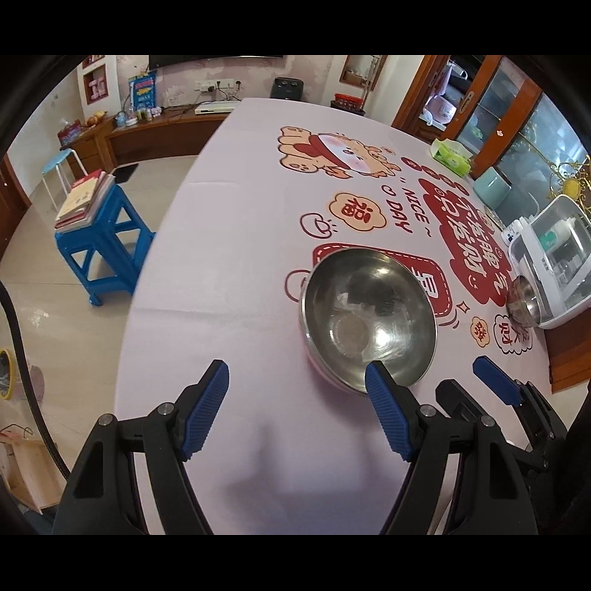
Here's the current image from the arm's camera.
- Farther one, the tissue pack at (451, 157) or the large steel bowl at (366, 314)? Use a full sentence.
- Depth comparison of the tissue pack at (451, 157) and the large steel bowl at (366, 314): the farther is the tissue pack.
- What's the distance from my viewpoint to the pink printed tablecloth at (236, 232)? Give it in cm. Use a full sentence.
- The pink printed tablecloth at (236, 232) sits 24.8 cm from the camera.
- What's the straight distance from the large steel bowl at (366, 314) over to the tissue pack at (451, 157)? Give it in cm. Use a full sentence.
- Measured point to point, the large steel bowl at (366, 314) and the tissue pack at (451, 157) are 71.5 cm apart.
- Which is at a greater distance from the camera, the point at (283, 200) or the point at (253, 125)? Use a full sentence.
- In this photo, of the point at (283, 200) and the point at (253, 125), the more distant one is the point at (253, 125).
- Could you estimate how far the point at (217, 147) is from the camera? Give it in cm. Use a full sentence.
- From the look of it, the point at (217, 147) is 32.2 cm from the camera.
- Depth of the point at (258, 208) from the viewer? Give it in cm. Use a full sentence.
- The distance between the lens and the point at (258, 208) is 27.0 cm.
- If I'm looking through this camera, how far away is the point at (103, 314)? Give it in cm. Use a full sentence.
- From the lens, the point at (103, 314) is about 83.9 cm away.
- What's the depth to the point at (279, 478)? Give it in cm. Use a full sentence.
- The point at (279, 478) lies at roughly 15.6 cm from the camera.
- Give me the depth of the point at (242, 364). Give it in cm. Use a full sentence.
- In this image, the depth of the point at (242, 364) is roughly 19.3 cm.
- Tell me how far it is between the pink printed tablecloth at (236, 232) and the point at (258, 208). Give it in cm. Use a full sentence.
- The direct distance between the pink printed tablecloth at (236, 232) and the point at (258, 208) works out to 5.0 cm.
